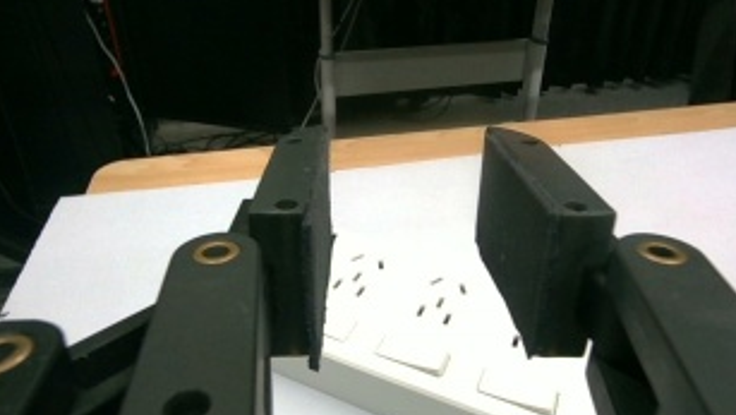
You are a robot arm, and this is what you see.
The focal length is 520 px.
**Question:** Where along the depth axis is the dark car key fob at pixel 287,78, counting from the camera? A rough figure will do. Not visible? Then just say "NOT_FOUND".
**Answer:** NOT_FOUND

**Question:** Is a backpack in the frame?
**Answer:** no

